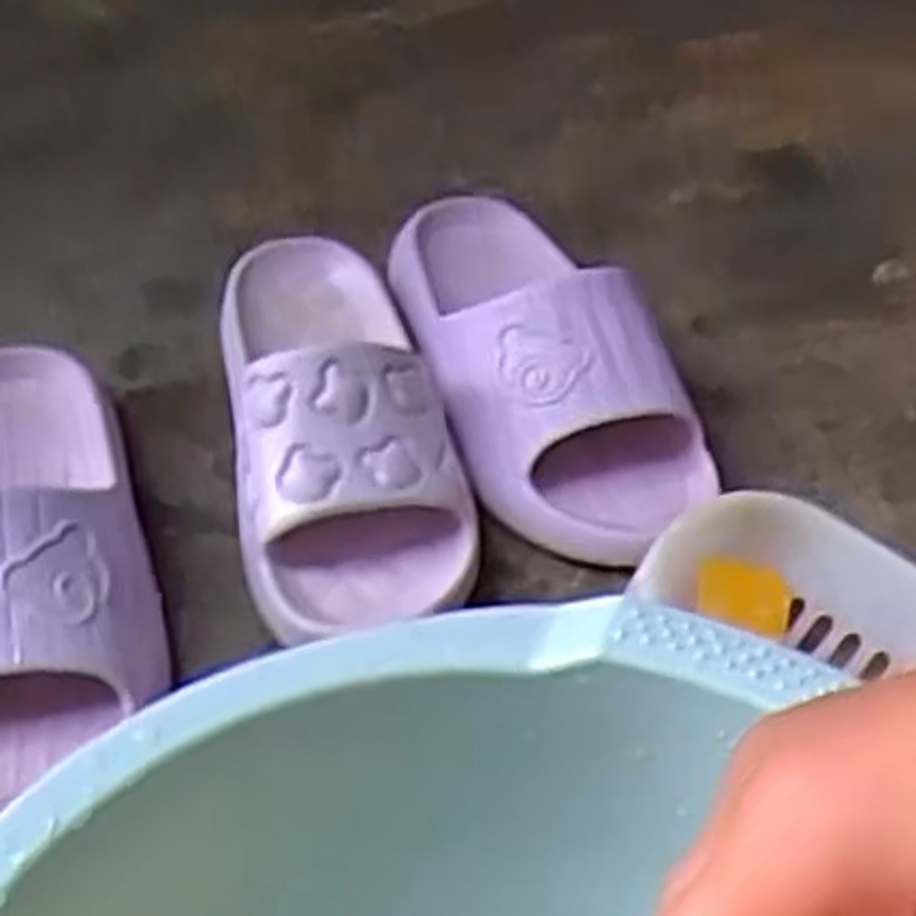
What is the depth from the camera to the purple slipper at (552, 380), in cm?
66.0
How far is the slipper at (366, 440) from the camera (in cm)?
62.1
